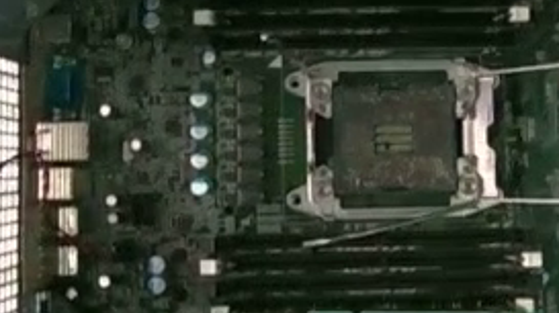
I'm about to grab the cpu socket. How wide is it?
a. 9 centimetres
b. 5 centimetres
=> a.
